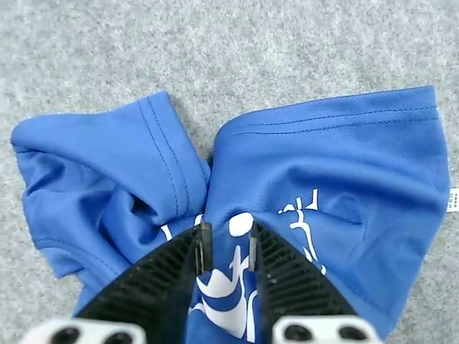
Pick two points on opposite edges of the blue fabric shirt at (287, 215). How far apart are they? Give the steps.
True span ~ 21.9 cm
Opposite edges: (27, 221), (444, 212)
Span in pixels = sqrt((444 - 27)**2 + (221 - 212)**2) = 417 px
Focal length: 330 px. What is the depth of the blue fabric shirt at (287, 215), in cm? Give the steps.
Depth = focal length * true span / span in pixels = 330 * 21.9 / 417 = 17.3 cm
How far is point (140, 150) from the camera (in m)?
0.154
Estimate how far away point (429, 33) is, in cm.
18.3
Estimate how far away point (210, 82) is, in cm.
18.2
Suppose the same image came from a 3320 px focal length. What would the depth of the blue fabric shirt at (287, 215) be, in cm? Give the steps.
Depth = focal length * true span / span in pixels = 3320 * 21.9 / 417 = 174.4 cm
